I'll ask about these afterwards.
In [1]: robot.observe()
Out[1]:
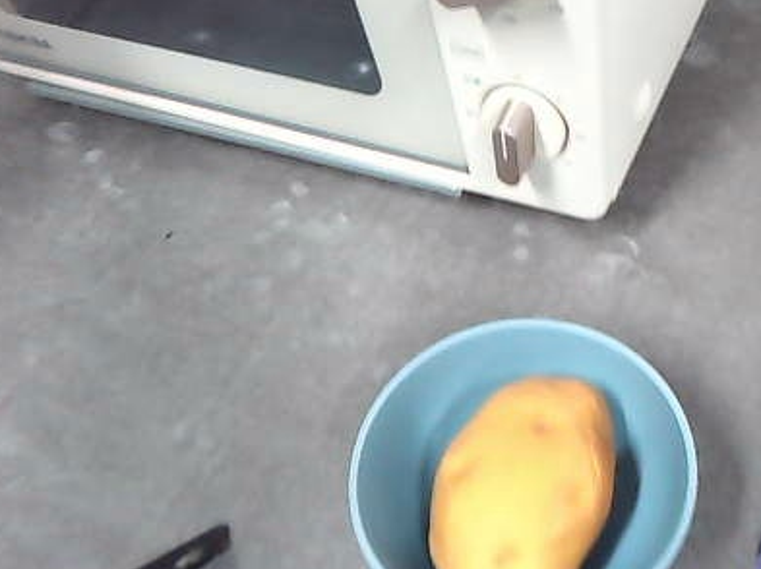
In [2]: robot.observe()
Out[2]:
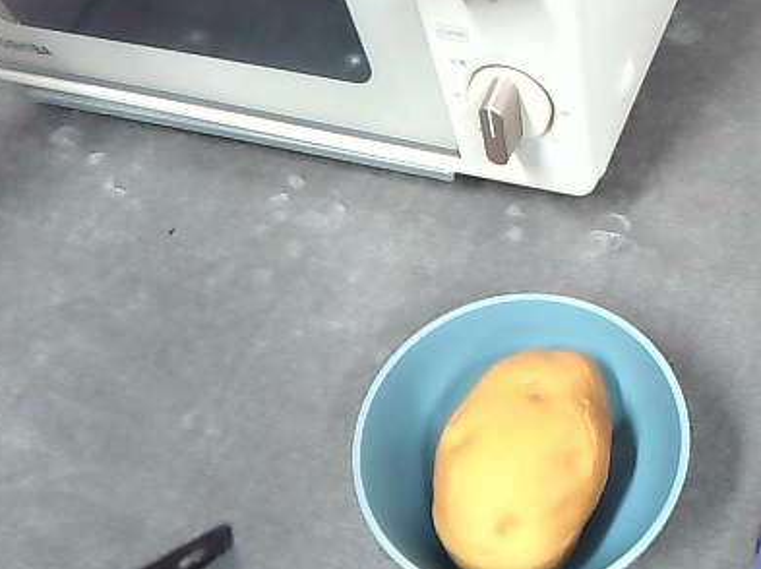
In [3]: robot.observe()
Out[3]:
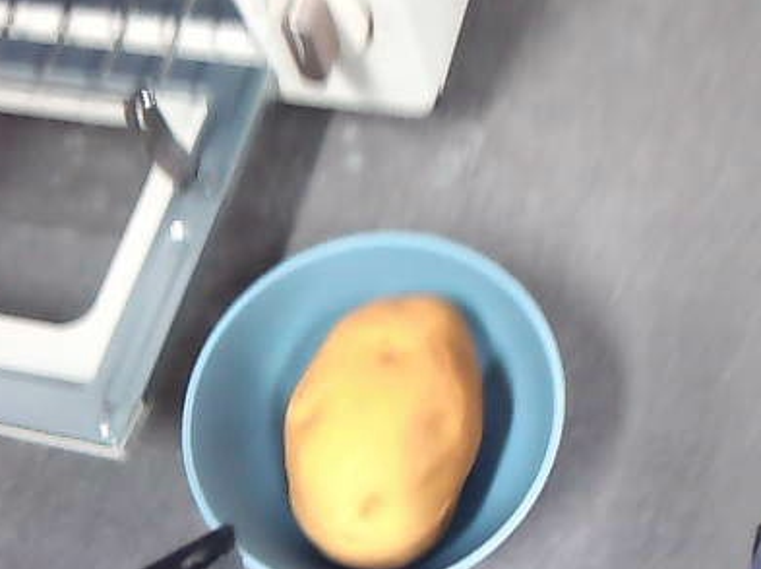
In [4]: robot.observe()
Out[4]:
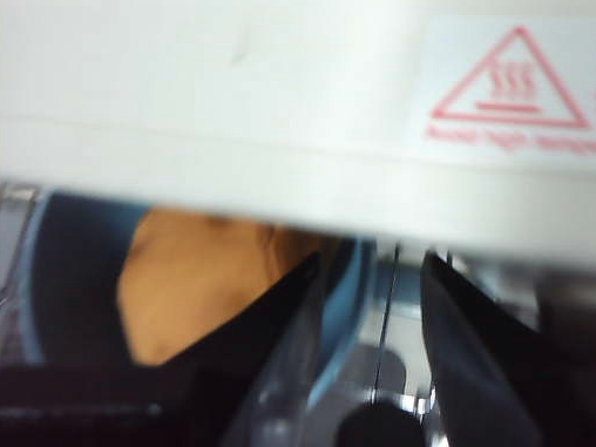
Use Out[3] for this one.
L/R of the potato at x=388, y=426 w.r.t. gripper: left
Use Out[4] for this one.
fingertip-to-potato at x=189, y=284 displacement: left: 54 mm; down: 18 mm; forward: 19 mm
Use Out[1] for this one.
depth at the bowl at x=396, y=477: 329 mm
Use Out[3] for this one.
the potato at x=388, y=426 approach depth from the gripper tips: 129 mm
